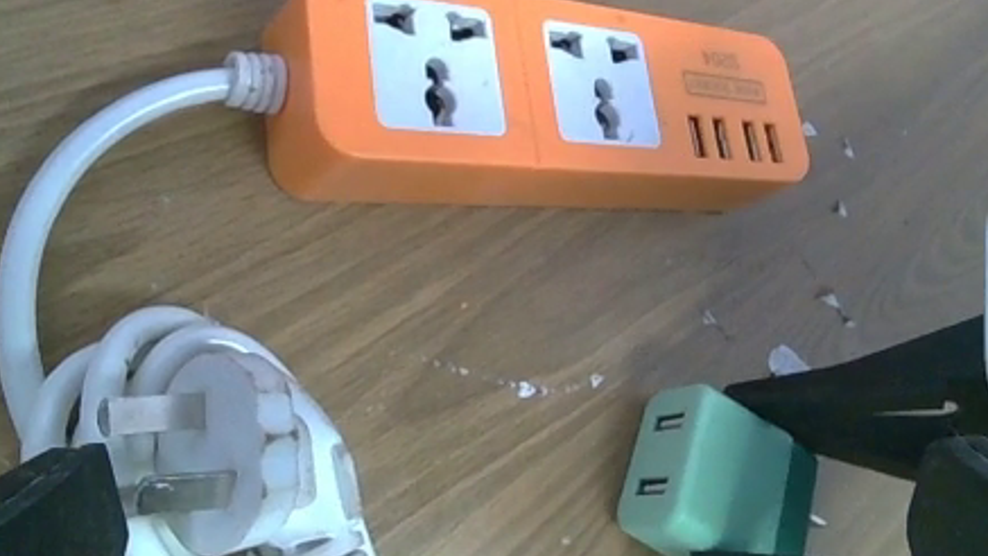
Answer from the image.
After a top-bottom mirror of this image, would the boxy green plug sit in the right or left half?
right
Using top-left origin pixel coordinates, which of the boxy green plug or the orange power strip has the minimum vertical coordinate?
the orange power strip
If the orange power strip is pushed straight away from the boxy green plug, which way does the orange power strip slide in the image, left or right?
left
